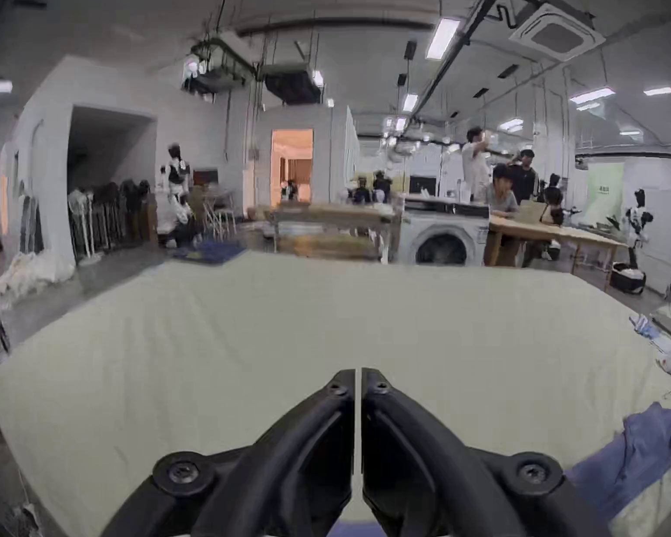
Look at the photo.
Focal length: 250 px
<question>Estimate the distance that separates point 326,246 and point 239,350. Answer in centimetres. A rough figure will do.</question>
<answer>approximately 146 centimetres</answer>
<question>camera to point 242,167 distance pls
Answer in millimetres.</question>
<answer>approximately 5468 millimetres</answer>
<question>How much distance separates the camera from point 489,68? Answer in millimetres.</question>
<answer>approximately 4888 millimetres</answer>
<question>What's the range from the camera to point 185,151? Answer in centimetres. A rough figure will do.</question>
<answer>approximately 429 centimetres</answer>
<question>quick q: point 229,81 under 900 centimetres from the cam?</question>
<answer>yes</answer>
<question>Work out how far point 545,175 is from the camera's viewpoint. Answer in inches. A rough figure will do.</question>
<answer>approximately 180 inches</answer>
